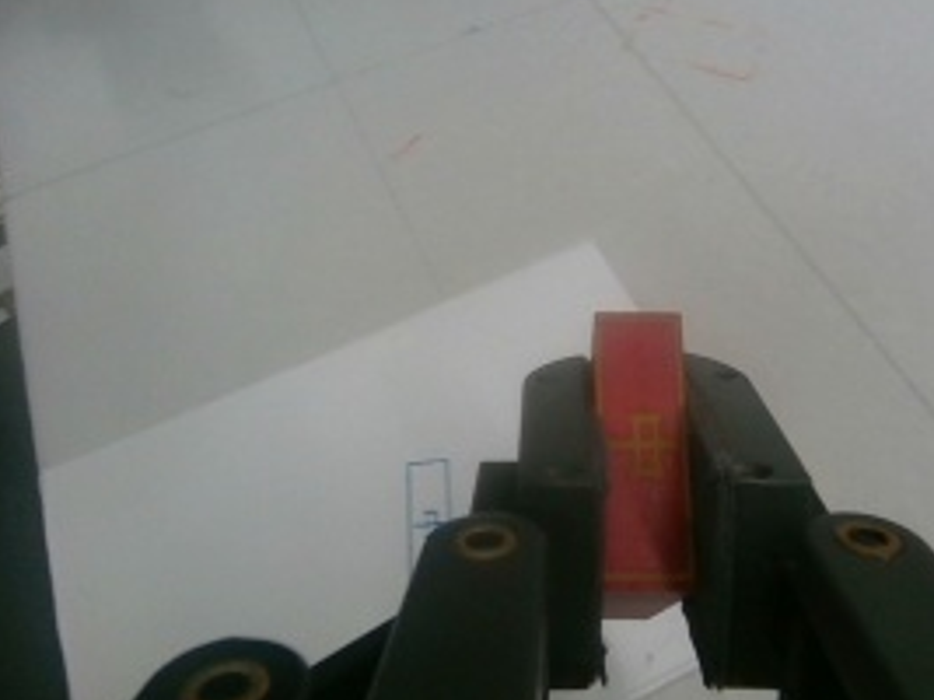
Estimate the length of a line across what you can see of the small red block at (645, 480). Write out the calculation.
True size ~ 3.5 cm
Edge pixels: (635, 314), (653, 597)
Apparent size = sqrt((653 - 635)**2 + (597 - 314)**2) = 284 px
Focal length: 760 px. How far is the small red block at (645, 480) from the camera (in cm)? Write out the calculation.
Distance from the camera = focal length * true size / apparent size = 760 * 3.5 / 284 = 9.4 cm
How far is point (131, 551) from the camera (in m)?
0.171
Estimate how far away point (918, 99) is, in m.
0.230
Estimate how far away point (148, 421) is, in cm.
18.8
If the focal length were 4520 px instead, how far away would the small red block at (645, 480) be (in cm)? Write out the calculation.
Distance from the camera = focal length * true size / apparent size = 4520 * 3.5 / 284 = 55.7 cm
